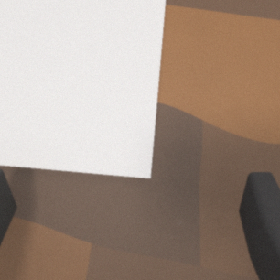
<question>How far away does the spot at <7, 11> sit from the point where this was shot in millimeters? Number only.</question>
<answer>130</answer>
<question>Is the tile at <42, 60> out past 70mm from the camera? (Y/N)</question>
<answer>Y</answer>
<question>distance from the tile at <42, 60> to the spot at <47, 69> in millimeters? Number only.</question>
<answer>4</answer>
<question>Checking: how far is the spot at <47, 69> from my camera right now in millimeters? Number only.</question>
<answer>126</answer>
